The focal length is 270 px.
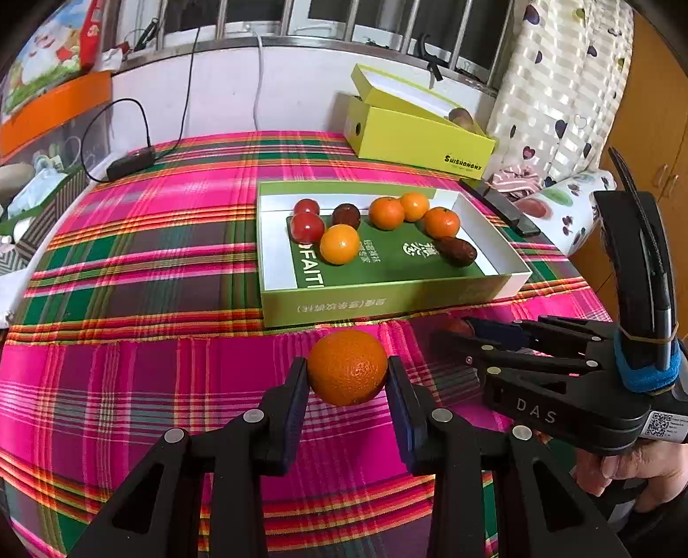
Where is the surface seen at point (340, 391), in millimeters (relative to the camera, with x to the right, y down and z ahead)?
(-1, 45, 102)

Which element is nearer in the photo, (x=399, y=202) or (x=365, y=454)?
(x=365, y=454)

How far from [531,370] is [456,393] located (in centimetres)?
7.0

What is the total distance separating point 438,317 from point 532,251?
0.240 metres

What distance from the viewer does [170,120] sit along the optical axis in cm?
44.6

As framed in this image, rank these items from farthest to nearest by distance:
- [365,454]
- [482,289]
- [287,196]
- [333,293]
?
[287,196] → [482,289] → [333,293] → [365,454]

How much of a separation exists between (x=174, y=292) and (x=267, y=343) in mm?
90

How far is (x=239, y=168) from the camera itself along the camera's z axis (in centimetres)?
34.8

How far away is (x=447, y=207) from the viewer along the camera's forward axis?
1.066ft

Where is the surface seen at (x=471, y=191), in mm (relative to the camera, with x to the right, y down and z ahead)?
(220, -154, 416)

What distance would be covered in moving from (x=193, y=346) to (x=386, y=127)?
42.0 centimetres

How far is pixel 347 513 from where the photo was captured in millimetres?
103

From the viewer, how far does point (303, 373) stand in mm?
105

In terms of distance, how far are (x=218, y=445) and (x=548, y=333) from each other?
0.194 meters

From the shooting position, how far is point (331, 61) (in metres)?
0.456

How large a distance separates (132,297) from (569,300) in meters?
0.473

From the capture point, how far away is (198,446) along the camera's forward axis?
2.41 inches

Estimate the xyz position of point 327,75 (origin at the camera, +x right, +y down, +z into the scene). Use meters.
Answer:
(-0.037, -0.457, 0.481)

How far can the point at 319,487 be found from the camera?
0.367 feet

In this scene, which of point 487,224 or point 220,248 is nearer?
point 220,248

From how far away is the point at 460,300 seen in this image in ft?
0.701

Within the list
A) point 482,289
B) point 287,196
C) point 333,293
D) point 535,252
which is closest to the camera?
point 333,293

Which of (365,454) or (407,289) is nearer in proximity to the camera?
(365,454)
